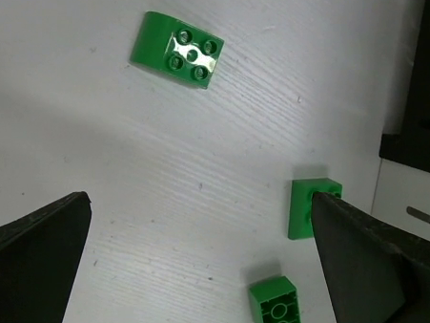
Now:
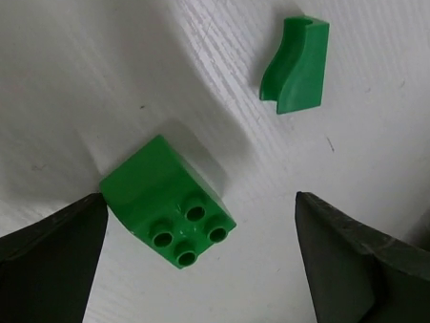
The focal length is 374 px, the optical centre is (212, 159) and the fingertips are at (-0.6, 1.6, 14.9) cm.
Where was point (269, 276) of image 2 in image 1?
[292, 106]
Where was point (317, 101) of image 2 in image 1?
out of view
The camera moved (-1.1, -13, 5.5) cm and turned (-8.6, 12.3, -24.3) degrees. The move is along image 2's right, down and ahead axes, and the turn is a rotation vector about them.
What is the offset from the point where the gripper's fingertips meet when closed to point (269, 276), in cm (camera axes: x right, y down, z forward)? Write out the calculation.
Same point in image 1: (292, 106)
Lens distortion: small
With the camera's turn undone = (292, 106) rotated by (8.6, -12.3, 24.3) degrees = (240, 72)
Disparity in y = 72 - 276 = -204 px
Pixels from centre = 72 - 159 = -87 px
Depth = (focal length * move down - pixels from centre * move ahead) / disparity = (374 * (-13) - (-87) * 5.5) / (-204) = (-4862 - (-478.5)) / (-204) = -4383.5 / (-204) = 21.5 cm
Right of the camera = (x - centre x) * depth / focal length = (269 - 212) * 21.5 / 374 = 3.3 cm
Down from the camera = (y - centre y) * depth / focal length = (276 - 159) * 21.5 / 374 = 6.7 cm
From the fingertips = (right, down, depth) - fingertips = (3.3, 6.7, 21.5) - (-0.6, 1.6, 14.9) = (3.9, 5.1, 6.6) cm
Between the fingers? no
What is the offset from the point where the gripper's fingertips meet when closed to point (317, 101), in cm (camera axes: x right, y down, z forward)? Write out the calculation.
Same point in image 1: out of view, so can't triangulate
Depth ≈ 14.4 cm
Right of the camera = (x - centre x) * depth / focal length = (317 - 212) * 14.4 / 374 = 4.0 cm
Down from the camera = (y - centre y) * depth / focal length = (101 - 159) * 14.4 / 374 = -2.2 cm
From the fingertips = (right, down, depth) - fingertips = (4.0, -2.2, 14.4) - (-0.6, 1.6, 14.9) = (4.6, -3.8, -0.5) cm
Between the fingers? no
